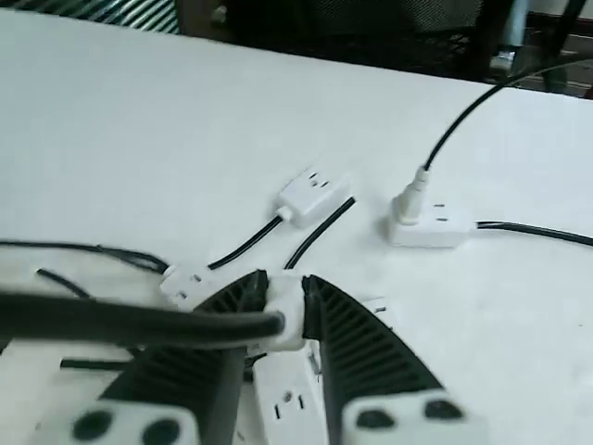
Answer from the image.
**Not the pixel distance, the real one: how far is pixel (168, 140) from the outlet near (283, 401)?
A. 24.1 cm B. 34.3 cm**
A

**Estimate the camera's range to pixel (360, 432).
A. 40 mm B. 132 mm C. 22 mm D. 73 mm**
D

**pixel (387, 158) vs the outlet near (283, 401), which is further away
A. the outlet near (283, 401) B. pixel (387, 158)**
B

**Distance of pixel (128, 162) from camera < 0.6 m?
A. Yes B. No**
A

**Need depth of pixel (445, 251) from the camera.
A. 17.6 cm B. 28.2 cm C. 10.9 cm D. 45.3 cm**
B

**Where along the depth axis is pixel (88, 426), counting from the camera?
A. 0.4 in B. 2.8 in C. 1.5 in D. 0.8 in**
B

